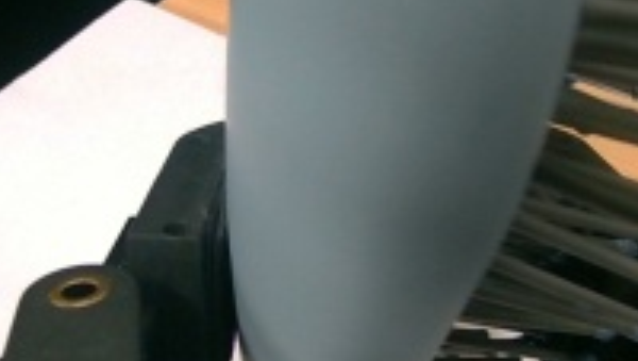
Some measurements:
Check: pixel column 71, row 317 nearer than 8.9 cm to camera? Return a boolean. True
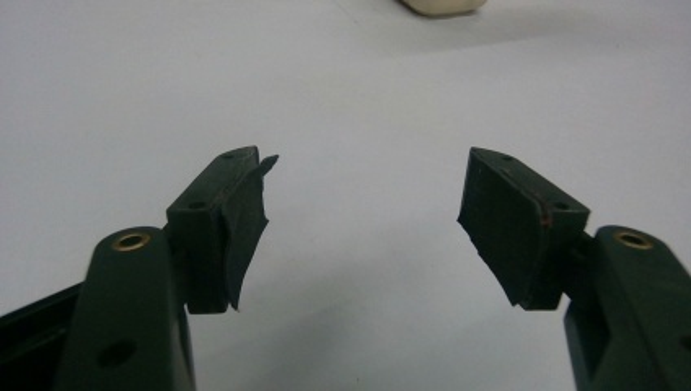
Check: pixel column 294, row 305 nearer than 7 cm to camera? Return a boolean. False
